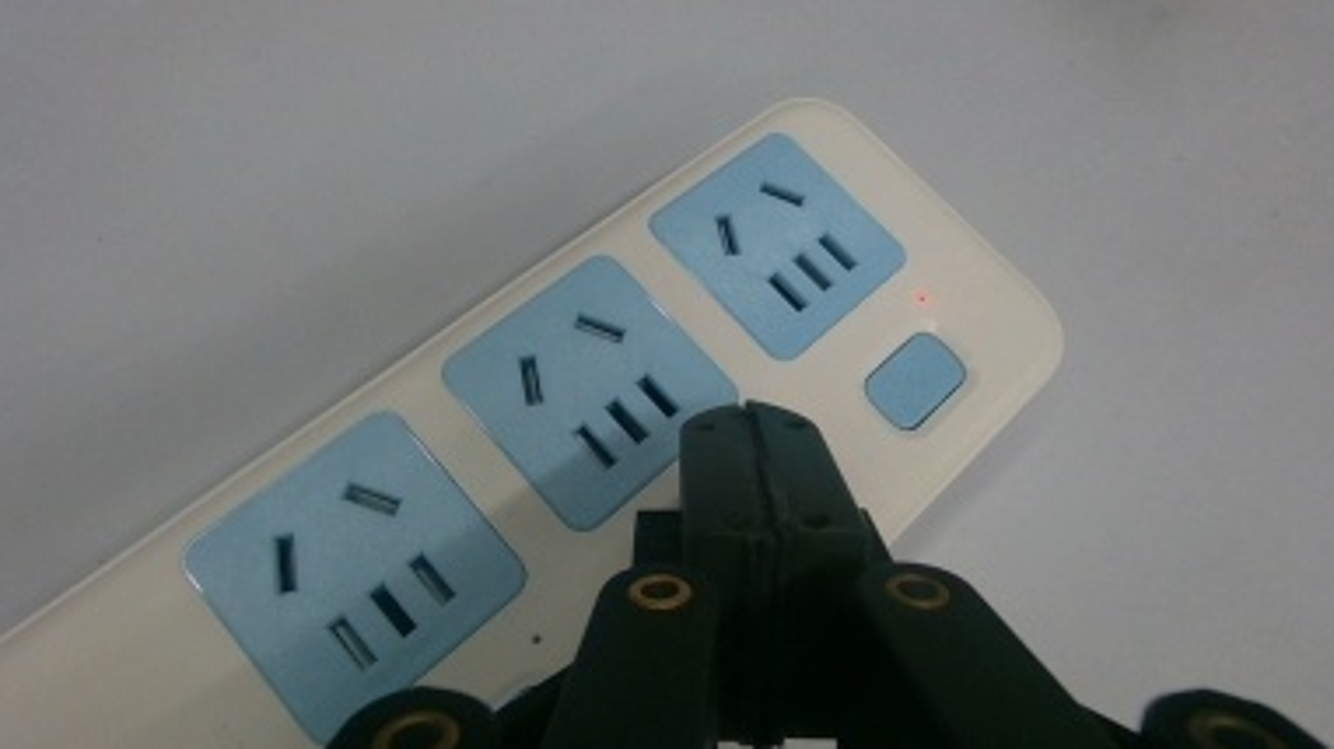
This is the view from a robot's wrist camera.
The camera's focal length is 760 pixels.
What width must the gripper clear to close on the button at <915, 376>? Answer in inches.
0.4 inches
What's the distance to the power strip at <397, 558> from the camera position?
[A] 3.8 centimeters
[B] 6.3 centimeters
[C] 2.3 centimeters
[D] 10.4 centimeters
[D] 10.4 centimeters
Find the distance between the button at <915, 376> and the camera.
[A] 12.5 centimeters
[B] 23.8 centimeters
[A] 12.5 centimeters
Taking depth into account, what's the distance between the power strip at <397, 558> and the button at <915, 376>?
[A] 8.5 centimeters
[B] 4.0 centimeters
[A] 8.5 centimeters
